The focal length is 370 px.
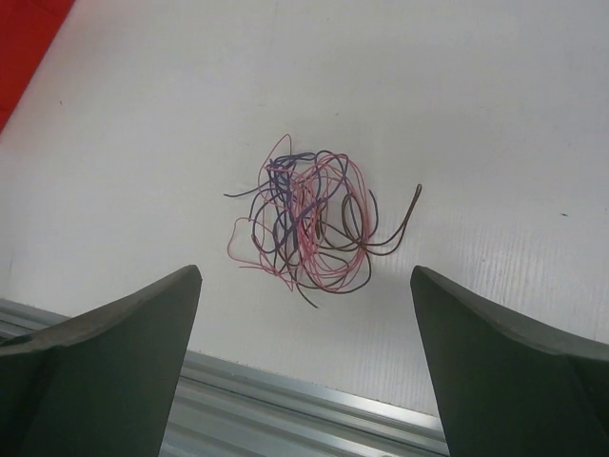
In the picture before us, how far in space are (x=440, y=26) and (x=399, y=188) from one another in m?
0.162

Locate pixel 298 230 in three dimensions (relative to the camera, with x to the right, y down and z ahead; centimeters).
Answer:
(-0.9, 0.4, 37.3)

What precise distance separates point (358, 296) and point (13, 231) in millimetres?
474

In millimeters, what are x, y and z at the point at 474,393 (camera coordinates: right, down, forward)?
(43, 43, 93)

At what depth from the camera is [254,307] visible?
379 mm

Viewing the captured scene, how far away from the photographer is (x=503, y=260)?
1.030ft

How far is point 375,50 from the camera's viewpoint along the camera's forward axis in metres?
0.371

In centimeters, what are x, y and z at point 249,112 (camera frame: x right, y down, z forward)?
(-6.3, -12.4, 40.6)

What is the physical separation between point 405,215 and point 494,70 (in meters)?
0.153

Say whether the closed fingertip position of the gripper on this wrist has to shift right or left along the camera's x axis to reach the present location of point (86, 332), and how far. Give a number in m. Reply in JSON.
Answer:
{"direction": "left", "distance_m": 0.046}

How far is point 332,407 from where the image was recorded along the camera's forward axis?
347 mm

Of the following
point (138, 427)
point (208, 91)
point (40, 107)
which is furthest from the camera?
point (40, 107)

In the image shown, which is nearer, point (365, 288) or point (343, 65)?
point (365, 288)

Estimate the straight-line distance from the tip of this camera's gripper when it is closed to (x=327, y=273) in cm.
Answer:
21.4

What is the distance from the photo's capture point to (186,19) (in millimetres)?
446

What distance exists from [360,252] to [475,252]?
101mm

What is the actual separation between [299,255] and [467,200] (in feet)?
0.540

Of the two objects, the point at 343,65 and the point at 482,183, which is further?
the point at 343,65

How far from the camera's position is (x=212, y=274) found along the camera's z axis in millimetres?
398

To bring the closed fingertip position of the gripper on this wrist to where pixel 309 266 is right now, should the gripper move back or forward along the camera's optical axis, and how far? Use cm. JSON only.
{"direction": "forward", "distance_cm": 21.7}

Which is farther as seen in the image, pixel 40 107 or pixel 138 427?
pixel 40 107

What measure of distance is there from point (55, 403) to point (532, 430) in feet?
0.294

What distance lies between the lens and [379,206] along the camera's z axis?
1.153 feet

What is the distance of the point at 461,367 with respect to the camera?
10.1cm

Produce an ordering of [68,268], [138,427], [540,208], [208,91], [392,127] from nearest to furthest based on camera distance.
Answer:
[138,427] < [540,208] < [392,127] < [208,91] < [68,268]

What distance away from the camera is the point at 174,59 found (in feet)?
1.458

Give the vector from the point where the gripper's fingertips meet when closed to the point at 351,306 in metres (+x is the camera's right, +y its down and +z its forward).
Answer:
(0.043, 0.057, 0.201)
